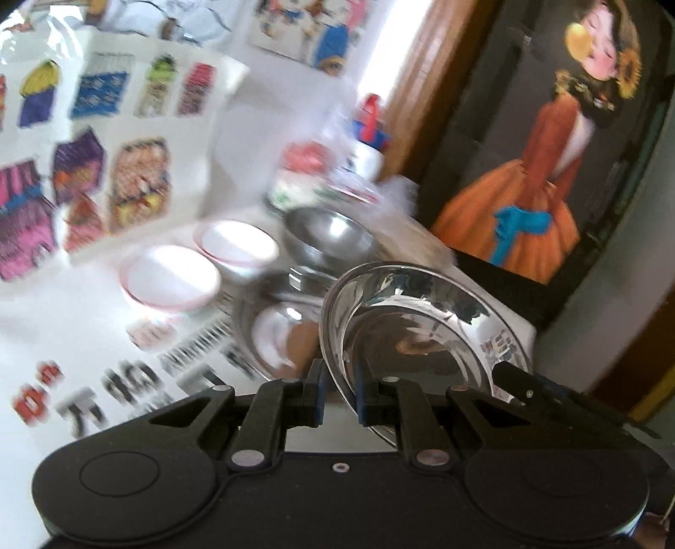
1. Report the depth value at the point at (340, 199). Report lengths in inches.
Somewhere near 17.6 inches.
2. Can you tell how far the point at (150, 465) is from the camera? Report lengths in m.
It's 0.050 metres away.
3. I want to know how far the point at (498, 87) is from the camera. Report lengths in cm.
The point at (498, 87) sits about 63.4 centimetres away.
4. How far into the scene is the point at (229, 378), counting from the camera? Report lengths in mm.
The point at (229, 378) sits about 233 millimetres away.
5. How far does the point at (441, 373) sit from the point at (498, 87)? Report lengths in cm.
Close to 82.2 centimetres.
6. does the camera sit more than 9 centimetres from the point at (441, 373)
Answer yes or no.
yes
